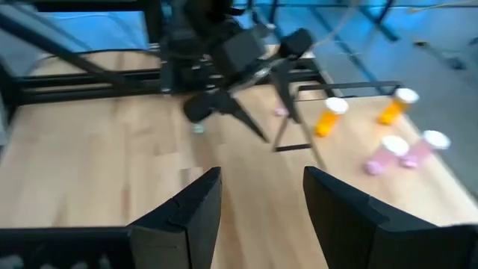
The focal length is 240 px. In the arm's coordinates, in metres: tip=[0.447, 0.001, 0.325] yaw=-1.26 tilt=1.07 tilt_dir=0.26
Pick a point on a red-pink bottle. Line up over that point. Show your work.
Red-pink bottle: at (434, 141)
Spot straight below the gripper: below the picture
Offset right in the picture ≈ 0.248 m
Offset up in the picture ≈ 0.137 m
Picture right, in the arm's axes = (cos(yaw), sin(yaw)) = (cos(-1.26), sin(-1.26)) = (0.306, -0.952)
Picture up, in the arm's axes = (-sin(yaw), cos(yaw)) = (0.952, 0.306)
Move = offset right × picture right + offset up × picture up = 0.248 × (0.306, -0.952) + 0.137 × (0.952, 0.306) = (0.206, -0.194) m
New position = tip + move = (0.447, 0.001) + (0.206, -0.194) = (0.653, -0.193) m
Distance to move = √(0.206² + (-0.194)²) = 0.283 m
Lined up already (within 0.02 m)? 0.283 ≥ 0.02, so no
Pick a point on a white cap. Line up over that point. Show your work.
White cap: at (336, 104)
Spot straight below the gripper: below the picture
Offset right in the picture ≈ 0.137 m
Offset up in the picture ≈ 0.203 m
Picture right, in the arm's axes = (cos(yaw), sin(yaw)) = (cos(-1.26), sin(-1.26)) = (0.306, -0.952)
Picture up, in the arm's axes = (-sin(yaw), cos(yaw)) = (0.952, 0.306)
Move = offset right × picture right + offset up × picture up = 0.137 × (0.306, -0.952) + 0.203 × (0.952, 0.306) = (0.235, -0.068) m
New position = tip + move = (0.447, 0.001) + (0.235, -0.068) = (0.682, -0.067) m
Distance to move = √(0.235² + (-0.068)²) = 0.245 m
Lined up already (within 0.02 m)? 0.245 ≥ 0.02, so no
